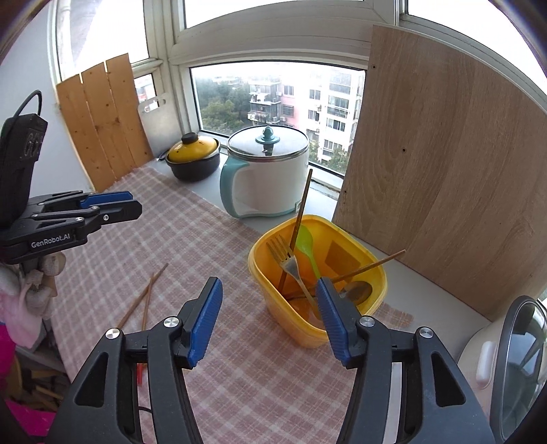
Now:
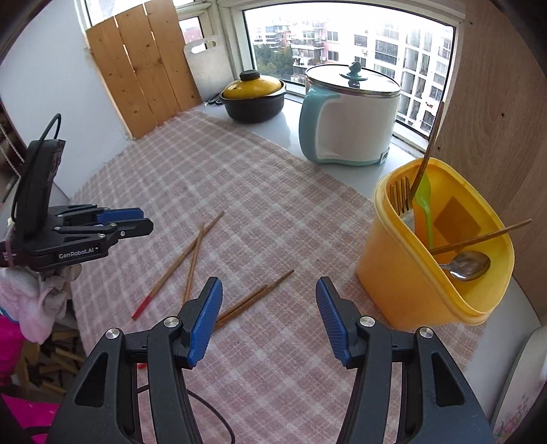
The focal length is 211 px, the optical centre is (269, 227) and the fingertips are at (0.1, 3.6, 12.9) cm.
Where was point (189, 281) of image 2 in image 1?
[145, 317]
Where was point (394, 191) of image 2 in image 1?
[271, 246]
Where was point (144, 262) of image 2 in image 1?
[111, 303]
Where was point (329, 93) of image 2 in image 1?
[241, 162]
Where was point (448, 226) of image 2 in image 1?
[335, 263]
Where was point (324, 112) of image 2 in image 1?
[237, 179]
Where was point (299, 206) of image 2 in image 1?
[223, 256]
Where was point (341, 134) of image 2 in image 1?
[256, 193]
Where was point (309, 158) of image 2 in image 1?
[232, 215]
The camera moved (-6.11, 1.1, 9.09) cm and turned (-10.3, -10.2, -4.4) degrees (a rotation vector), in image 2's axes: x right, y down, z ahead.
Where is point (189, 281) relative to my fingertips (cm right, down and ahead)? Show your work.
Match in image 1: (145, 317)
Lens distortion: too large to triangulate
Depth ≈ 26.3 cm
Right of the camera ≈ -10.8 cm
Down from the camera ≈ 7.3 cm
Offset = (right, down, depth) - fingertips = (-10.8, 7.3, 26.3) - (0.1, 3.6, 12.9) = (-10.9, 3.7, 13.4) cm
Is that point where the fingertips would close? no
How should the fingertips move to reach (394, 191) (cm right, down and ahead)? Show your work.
Match in image 1: (271, 246)
Lens distortion: too large to triangulate
Depth ≈ 16.0 cm
Right of the camera ≈ 10.9 cm
Down from the camera ≈ -3.2 cm
Offset = (right, down, depth) - fingertips = (10.9, -3.2, 16.0) - (0.1, 3.6, 12.9) = (10.8, -6.8, 3.1) cm
Is that point where the fingertips would close? no
